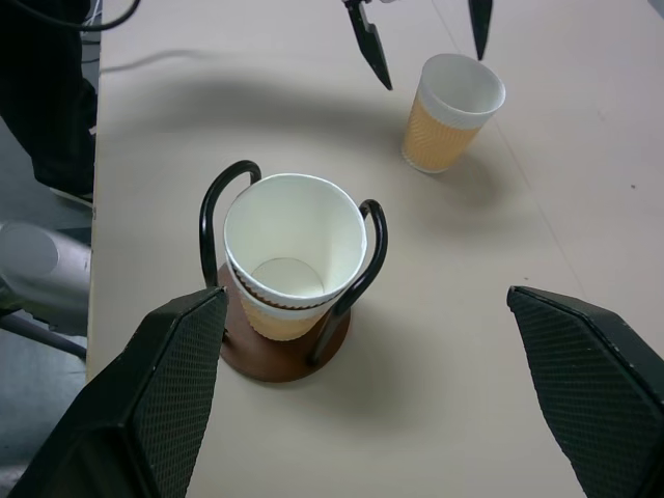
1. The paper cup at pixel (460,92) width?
5.9 centimetres
